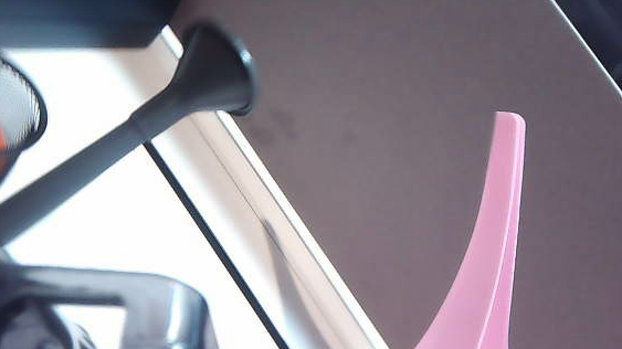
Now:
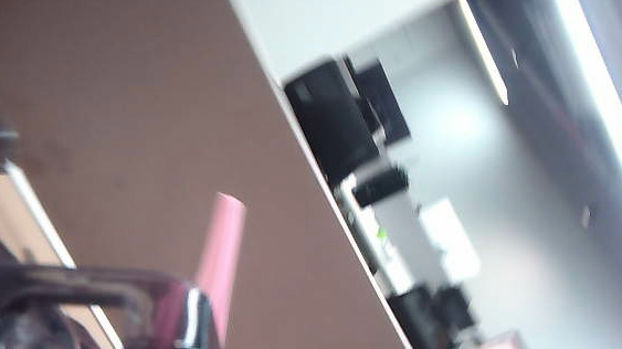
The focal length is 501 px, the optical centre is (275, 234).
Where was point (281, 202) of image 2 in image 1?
[560, 126]
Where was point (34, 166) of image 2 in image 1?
[263, 138]
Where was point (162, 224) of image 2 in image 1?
[402, 179]
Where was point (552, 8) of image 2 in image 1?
out of view
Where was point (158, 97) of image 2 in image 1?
[386, 29]
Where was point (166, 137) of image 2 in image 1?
[398, 75]
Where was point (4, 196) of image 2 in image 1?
[239, 172]
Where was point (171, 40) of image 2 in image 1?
out of view
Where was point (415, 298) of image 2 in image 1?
out of view
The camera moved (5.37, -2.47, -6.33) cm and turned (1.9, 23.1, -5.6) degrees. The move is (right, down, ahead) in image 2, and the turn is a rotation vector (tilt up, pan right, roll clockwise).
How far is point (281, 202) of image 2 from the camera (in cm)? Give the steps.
In image 1: (560, 126)
Lens distortion: small
Corrected for the turn = (560, 126) rotated by (-1.9, -23.1, 5.6) degrees = (339, 171)
Disparity in x = 339 - 281 = 58 px
Pixels from centre = 339 - 275 = 64 px
Depth = (focal length · move right - pixels from centre · move ahead) / disparity = (501 · 5.37 - 64 · (-6.33)) / 58 = (2690.37 - (-405.12)) / 58 = 3095.49 / 58 = 53.4 cm
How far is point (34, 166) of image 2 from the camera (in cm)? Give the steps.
In image 1: (263, 138)
Lens distortion: small
Corrected for the turn = (263, 138) rotated by (-1.9, -23.1, 5.6) degrees = (58, 136)
Disparity in y = 136 - 166 = -30 px
Pixels from centre = 136 - 234 = -98 px
Depth = (focal length · move down - pixels from centre · move ahead) / disparity = (501 · (-2.47) - (-98) · (-6.33)) / (-30) = (-1237.47 - 620.34) / (-30) = -1857.81 / (-30) = 61.9 cm
